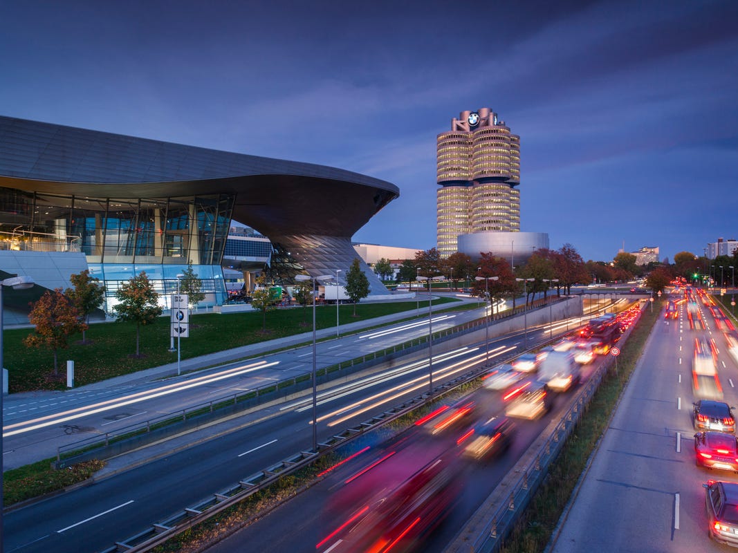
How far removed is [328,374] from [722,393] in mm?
23850

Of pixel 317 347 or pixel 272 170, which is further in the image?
pixel 272 170

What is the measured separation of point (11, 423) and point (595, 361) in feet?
134

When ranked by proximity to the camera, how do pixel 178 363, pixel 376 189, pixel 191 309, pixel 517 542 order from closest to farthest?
pixel 517 542 → pixel 178 363 → pixel 191 309 → pixel 376 189

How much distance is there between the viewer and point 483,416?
23.2m

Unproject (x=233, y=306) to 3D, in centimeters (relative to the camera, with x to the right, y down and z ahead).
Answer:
(-1839, 409, 6171)

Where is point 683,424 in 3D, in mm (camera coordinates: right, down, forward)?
(14648, 6904, 21978)

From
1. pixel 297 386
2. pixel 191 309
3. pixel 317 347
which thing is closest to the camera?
pixel 297 386

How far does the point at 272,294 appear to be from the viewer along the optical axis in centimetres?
4903

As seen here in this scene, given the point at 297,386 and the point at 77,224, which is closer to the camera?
the point at 297,386

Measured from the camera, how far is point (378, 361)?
36981 mm

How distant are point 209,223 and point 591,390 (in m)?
55.9

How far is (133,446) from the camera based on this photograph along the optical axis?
62.6ft

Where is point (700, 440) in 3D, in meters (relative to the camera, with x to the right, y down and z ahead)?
(12.18, 6.04, 17.30)

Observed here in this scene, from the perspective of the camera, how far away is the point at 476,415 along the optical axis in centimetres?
2331

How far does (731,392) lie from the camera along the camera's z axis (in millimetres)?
28179

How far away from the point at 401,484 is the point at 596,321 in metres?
49.6

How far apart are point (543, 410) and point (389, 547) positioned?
15.9 metres

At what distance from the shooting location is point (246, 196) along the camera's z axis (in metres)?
70.5

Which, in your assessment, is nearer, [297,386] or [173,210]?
[297,386]

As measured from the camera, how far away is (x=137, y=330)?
3868 centimetres

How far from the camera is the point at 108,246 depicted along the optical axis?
60.1 m

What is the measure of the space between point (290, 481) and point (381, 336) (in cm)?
3446
